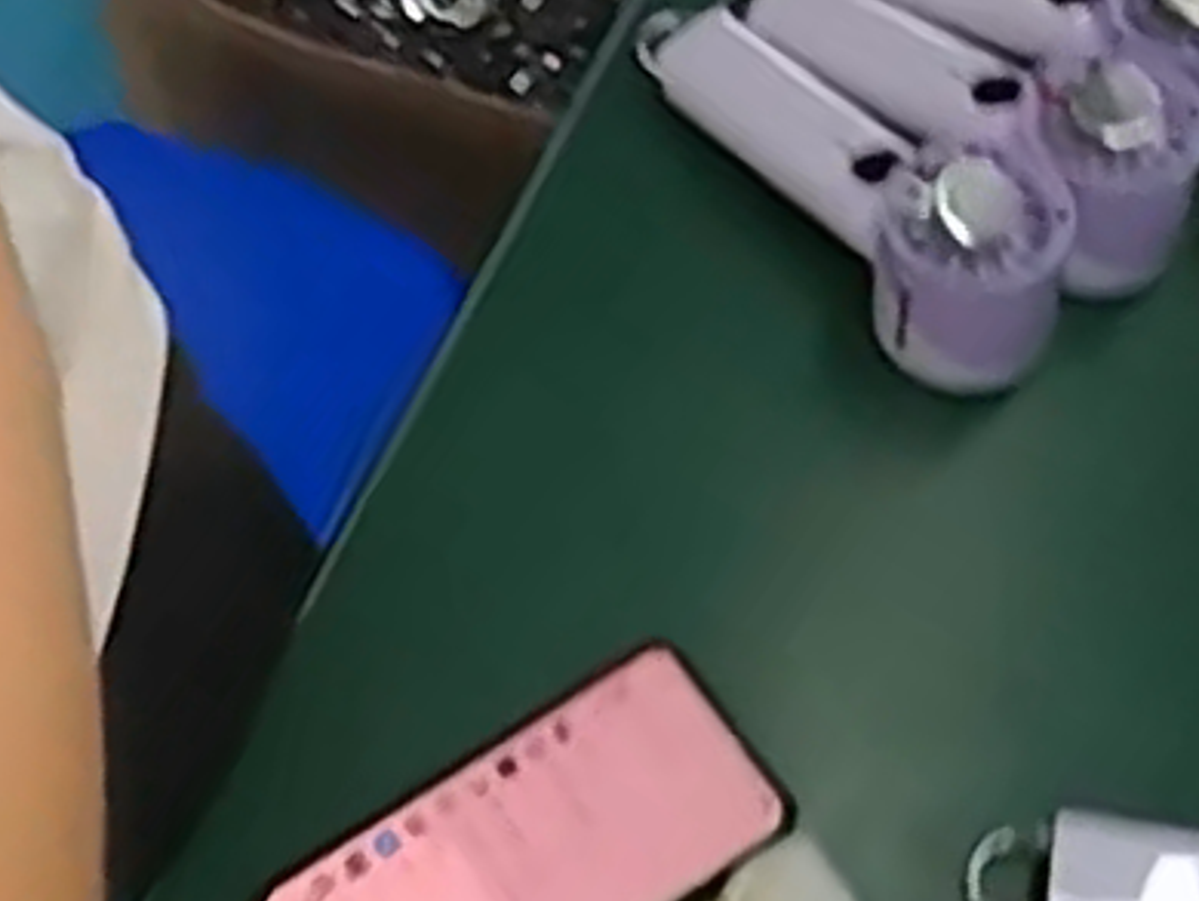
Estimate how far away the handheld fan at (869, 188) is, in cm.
66.9
